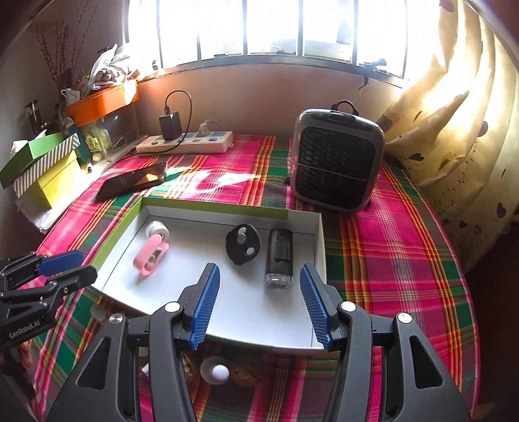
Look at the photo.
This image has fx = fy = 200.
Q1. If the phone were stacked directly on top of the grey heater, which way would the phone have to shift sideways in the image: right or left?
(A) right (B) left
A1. (A)

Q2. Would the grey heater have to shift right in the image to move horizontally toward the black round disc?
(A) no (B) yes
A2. (A)

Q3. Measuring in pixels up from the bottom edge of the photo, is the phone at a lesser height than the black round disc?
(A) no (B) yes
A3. (A)

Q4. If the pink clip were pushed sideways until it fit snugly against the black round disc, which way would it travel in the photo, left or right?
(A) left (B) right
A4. (B)

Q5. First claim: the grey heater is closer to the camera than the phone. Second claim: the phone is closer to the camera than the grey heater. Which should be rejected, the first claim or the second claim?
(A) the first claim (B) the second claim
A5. (B)

